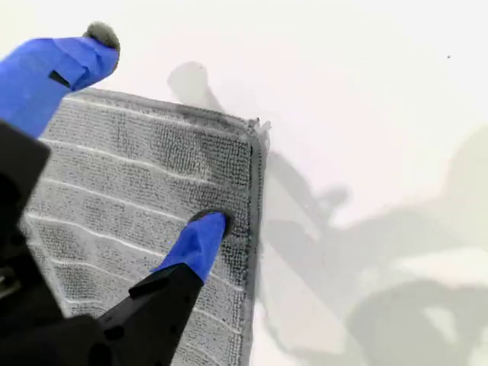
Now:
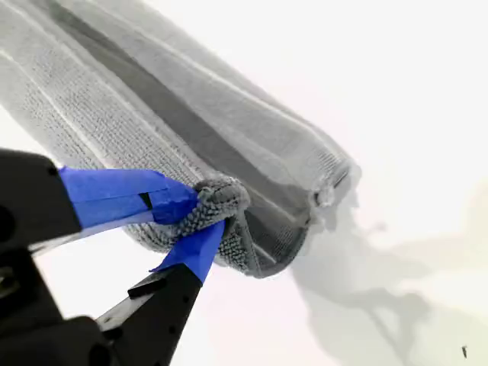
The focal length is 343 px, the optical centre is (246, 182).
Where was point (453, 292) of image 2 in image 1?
out of view
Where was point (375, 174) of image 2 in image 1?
[375, 277]
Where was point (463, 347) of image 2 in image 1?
out of view
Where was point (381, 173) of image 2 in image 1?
[381, 275]
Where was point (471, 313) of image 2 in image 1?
out of view
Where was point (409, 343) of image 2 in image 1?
out of view
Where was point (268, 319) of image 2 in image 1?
out of view
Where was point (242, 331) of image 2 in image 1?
out of view
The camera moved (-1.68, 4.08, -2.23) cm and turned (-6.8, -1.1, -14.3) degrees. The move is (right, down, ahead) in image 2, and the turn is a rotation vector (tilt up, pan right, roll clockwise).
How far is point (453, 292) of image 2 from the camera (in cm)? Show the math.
In image 1: out of view, so can't triangulate
Depth by eye ≈ 16.9 cm
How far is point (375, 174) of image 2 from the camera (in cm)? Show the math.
In image 1: (375, 277)
Lens distortion: small
With the camera's turn undone = (375, 277) rotated by (6.8, 1.1, 14.3) degrees = (357, 264)
Disparity in y = 264 - 174 = 90 px
Pixels from centre = 264 - 182 = 82 px
Depth = (focal length × move down - pixels from centre × move ahead) / disparity = (343 × 4.08 - 82 × (-2.23)) / 90 = (1399.44 - (-182.86)) / 90 = 1582.3 / 90 = 17.6 cm
